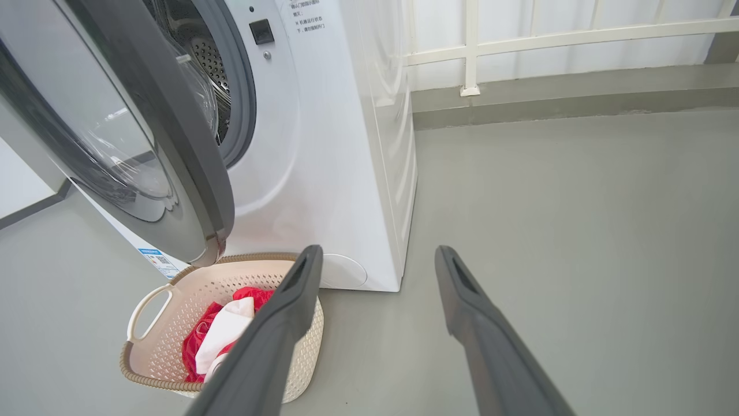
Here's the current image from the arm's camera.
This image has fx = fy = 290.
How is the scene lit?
It is brightly and fairly evenly lit, with soft shadows.

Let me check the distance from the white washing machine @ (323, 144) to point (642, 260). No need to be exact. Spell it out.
sixty-five centimetres

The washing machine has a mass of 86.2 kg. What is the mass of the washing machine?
The washing machine has a mass of 86.2 kg.

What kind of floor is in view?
The floor is smooth, plain and grey.

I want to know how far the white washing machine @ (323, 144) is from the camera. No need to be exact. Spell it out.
thirty-seven centimetres

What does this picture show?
A two-fingered gripper is held in front of a white front-loading washing machine with its door open, with a basket of red and white laundry on the floor below.

